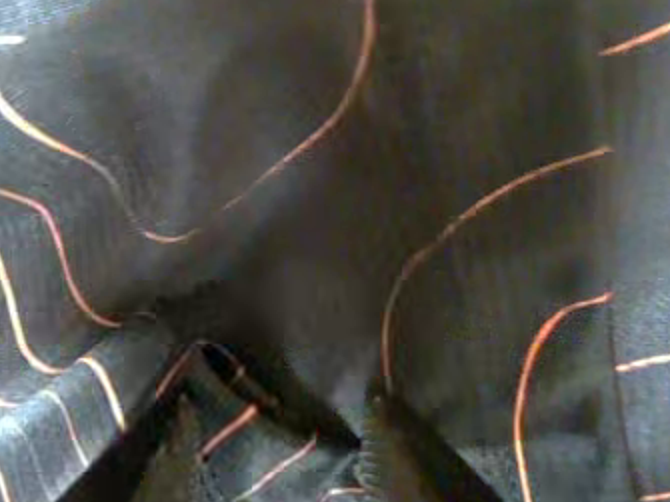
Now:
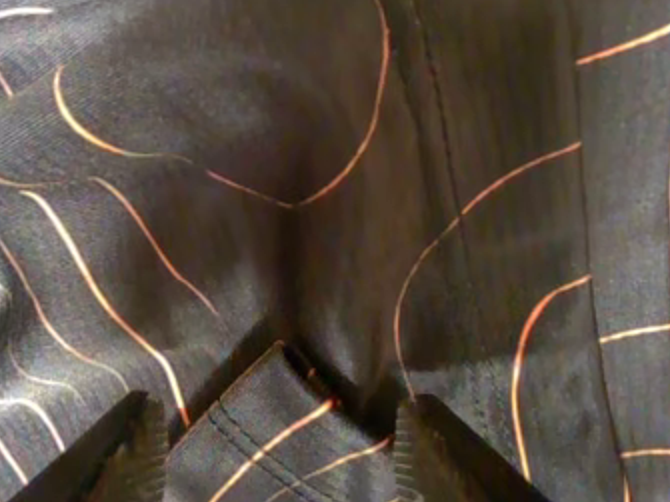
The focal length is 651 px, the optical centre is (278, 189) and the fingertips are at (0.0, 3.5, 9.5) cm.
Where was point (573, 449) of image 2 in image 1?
[584, 487]
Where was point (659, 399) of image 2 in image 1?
out of view
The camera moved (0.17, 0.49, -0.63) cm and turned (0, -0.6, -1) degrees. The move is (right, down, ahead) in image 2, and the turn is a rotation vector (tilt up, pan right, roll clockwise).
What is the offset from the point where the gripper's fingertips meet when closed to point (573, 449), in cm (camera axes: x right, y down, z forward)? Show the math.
Same point in image 1: (584, 487)
Lens distortion: small
With the camera's turn undone = (584, 487) rotated by (0, 0.6, 1) degrees = (587, 494)
Shift in y = 494 - 449 = 45 px
Pixels from centre = 494 - 189 = 305 px
Depth = (focal length * move down - pixels from centre * move ahead) / shift = (651 * 0.49 - 305 * (-0.63)) / 45 = (318.99 - (-192.15)) / 45 = 511.14 / 45 = 11.4 cm
Right of the camera = (x - centre x) * depth / focal length = (573 - 278) * 11.4 / 651 = 5.2 cm
Down from the camera = (y - centre y) * depth / focal length = (449 - 189) * 11.4 / 651 = 4.6 cm
Offset = (right, down, depth) - fingertips = (5.2, 4.6, 11.4) - (0.0, 3.5, 9.5) = (5.2, 1.1, 1.9) cm
If I closed now, would that point be between the fingertips? no
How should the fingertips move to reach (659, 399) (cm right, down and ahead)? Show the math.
Same point in image 1: out of view, so can't triangulate
Depth ~ 10.5 cm
Right of the camera = (x - centre x) * depth / focal length = (659 - 278) * 10.5 / 651 = 6.1 cm
Down from the camera = (y - centre y) * depth / focal length = (399 - 189) * 10.5 / 651 = 3.4 cm
Offset = (right, down, depth) - fingertips = (6.1, 3.4, 10.5) - (0.0, 3.5, 9.5) = (6.1, -0.1, 1.0) cm
If I closed now, would that point be between the fingertips? no
